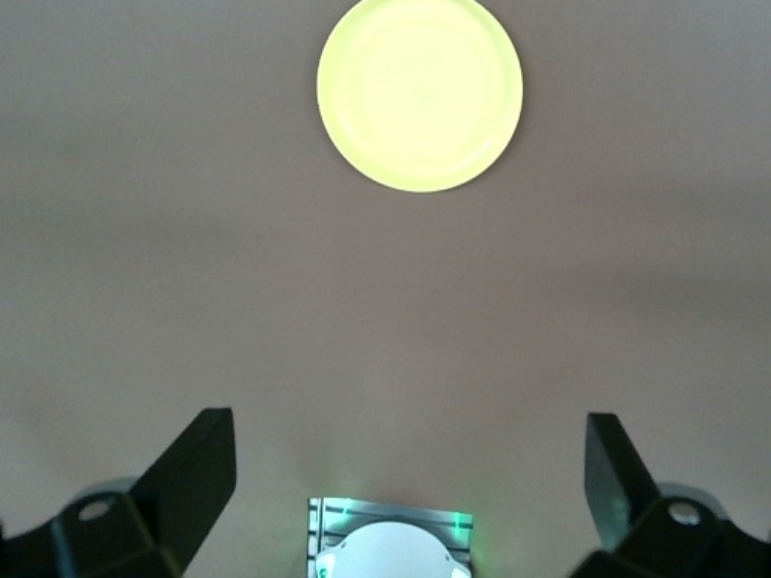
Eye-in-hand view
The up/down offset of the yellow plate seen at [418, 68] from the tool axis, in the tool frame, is 14 centimeters up.
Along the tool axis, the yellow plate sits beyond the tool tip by 40 centimeters.
